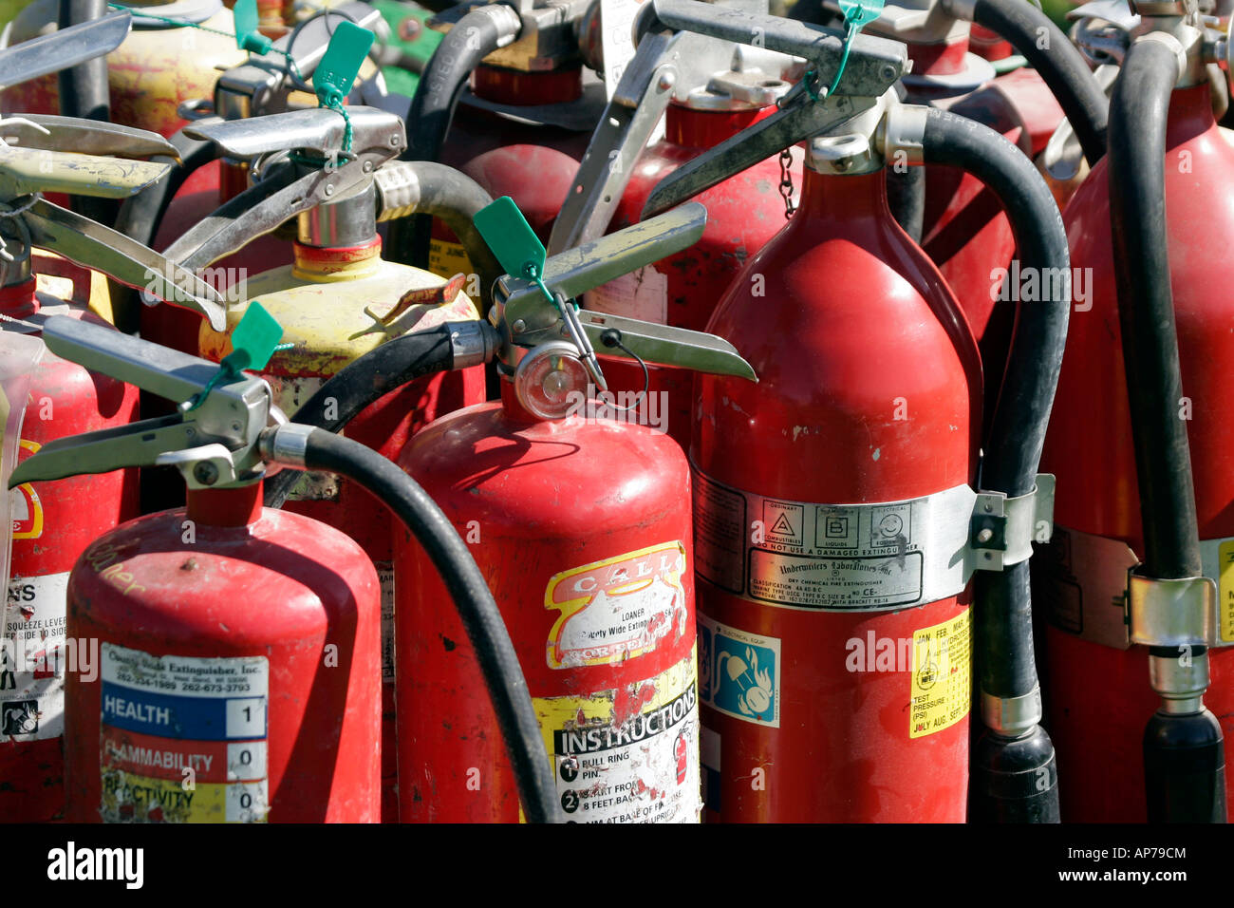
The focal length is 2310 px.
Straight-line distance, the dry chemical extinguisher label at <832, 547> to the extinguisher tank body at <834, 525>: 12 mm.
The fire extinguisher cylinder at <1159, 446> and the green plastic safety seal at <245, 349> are 491 mm apart.
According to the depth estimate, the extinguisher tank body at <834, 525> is 1204 mm from the camera.
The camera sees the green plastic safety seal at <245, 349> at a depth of 1080 mm.
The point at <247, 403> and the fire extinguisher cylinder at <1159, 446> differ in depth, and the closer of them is the point at <247, 403>.
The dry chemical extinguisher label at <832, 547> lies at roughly 1206 mm from the camera.
